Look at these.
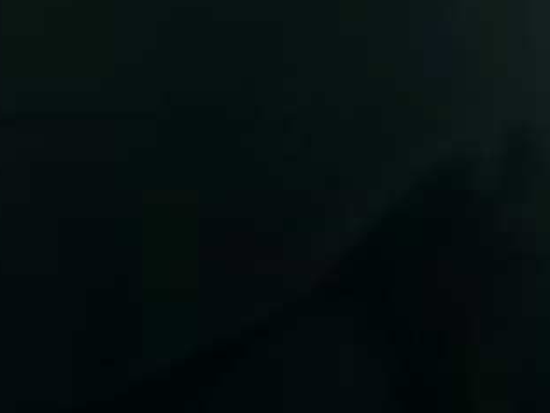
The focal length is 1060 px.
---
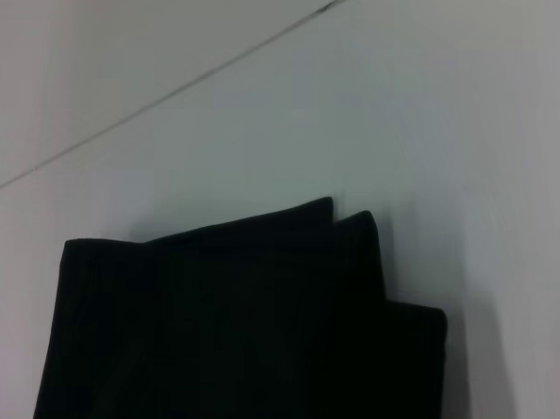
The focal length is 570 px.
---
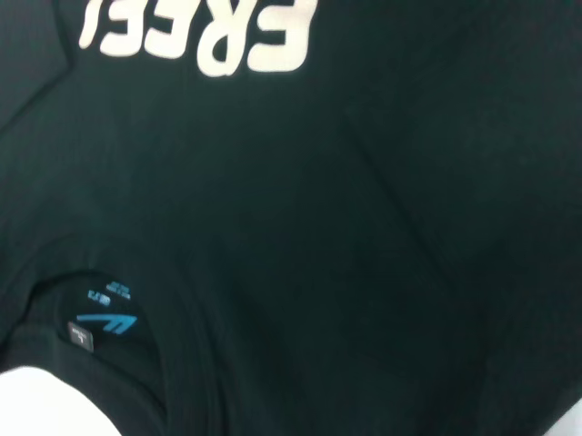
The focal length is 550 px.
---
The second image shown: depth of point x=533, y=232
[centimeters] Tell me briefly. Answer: Point x=533, y=232 sits about 23.6 centimeters away.
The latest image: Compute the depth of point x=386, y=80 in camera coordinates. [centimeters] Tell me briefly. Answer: I'd say 23.8 centimeters.
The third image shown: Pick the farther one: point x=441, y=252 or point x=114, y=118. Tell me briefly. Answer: It would be point x=114, y=118.
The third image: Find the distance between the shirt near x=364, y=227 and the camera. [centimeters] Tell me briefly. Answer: The shirt near x=364, y=227 sits about 23.2 centimeters away.
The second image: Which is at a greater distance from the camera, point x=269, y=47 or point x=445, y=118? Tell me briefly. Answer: Point x=269, y=47, I'd say.
